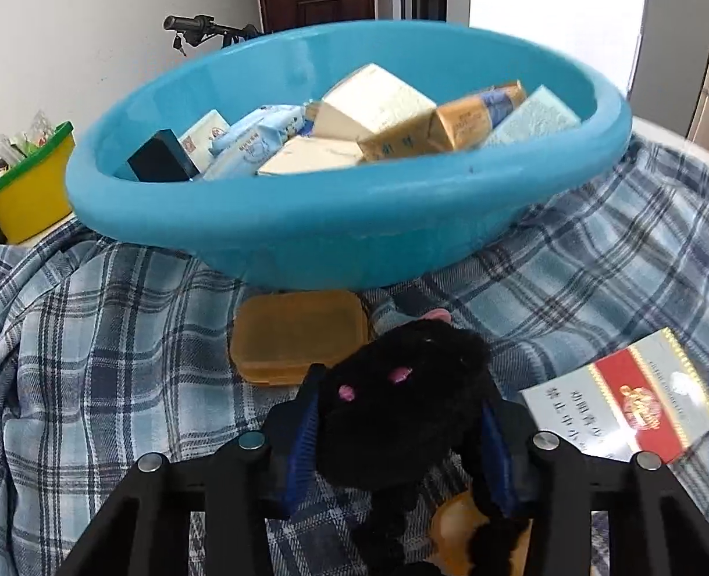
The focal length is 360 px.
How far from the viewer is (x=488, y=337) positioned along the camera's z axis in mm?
161

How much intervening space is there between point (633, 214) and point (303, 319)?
22.8cm

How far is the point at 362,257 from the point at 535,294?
0.336 ft

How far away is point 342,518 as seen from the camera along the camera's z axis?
0.374ft

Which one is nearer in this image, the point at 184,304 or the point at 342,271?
the point at 342,271

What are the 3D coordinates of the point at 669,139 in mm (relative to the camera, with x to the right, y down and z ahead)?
(441, -214, 327)

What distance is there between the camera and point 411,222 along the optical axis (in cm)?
8.3

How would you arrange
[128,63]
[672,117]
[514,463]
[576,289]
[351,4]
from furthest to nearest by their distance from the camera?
[351,4] → [672,117] → [128,63] → [576,289] → [514,463]

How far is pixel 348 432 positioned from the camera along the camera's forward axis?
0.092 m

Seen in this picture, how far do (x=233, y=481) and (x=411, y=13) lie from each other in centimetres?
313.5

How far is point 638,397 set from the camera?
104 mm

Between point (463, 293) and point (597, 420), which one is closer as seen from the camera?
point (597, 420)

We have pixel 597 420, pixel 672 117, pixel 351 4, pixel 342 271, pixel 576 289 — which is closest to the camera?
pixel 597 420

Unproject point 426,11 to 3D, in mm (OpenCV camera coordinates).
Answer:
(433, -1912, 1886)

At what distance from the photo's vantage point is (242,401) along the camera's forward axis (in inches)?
5.91

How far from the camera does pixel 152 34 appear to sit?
99.8 cm

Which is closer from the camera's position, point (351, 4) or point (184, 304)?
point (184, 304)

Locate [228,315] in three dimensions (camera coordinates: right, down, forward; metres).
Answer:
(-0.068, 0.015, 0.184)

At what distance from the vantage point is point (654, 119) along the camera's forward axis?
113.4 centimetres

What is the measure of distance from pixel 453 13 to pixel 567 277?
1623 mm

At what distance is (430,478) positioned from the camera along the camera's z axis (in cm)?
12.1

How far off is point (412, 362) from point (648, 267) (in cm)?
18.9

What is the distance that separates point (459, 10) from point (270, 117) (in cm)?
146.3
